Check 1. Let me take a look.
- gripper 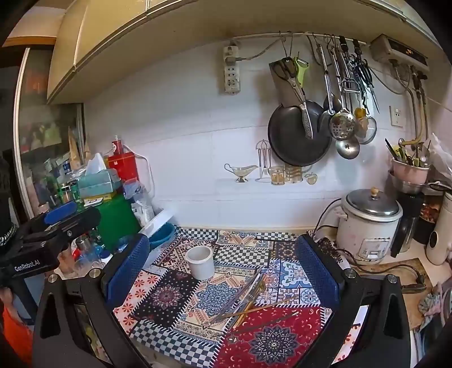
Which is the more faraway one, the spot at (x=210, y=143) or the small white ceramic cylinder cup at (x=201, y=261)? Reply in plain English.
Farther: the spot at (x=210, y=143)

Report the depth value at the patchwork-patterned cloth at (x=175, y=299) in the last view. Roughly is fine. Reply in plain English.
I'd say 441 millimeters.

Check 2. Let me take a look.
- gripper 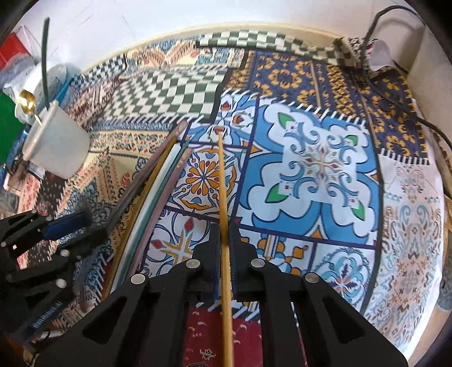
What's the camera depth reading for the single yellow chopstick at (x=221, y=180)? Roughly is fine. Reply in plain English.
Approximately 135 millimeters.

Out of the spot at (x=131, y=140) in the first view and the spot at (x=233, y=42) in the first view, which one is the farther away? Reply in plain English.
The spot at (x=131, y=140) in the first view is farther.

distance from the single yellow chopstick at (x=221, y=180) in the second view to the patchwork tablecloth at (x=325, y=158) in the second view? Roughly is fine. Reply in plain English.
It's about 93 millimeters.

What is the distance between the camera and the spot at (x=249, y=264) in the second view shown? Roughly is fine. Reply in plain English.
I'd say 75 millimeters.

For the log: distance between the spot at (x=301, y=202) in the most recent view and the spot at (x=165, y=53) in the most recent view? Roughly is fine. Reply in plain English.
Roughly 302 millimeters.

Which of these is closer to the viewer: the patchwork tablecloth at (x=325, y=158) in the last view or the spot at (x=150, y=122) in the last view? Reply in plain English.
The patchwork tablecloth at (x=325, y=158) in the last view sits closer.

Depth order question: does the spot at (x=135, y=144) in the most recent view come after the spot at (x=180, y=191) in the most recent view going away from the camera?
yep

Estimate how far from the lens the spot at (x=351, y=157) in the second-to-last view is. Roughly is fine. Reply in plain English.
Close to 462 millimeters.

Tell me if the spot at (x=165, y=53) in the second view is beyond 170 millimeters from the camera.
yep

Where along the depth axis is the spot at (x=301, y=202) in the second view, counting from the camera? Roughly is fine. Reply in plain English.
Close to 124 millimeters.

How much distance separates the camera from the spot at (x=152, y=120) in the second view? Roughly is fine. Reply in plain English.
Its depth is about 186 millimeters.

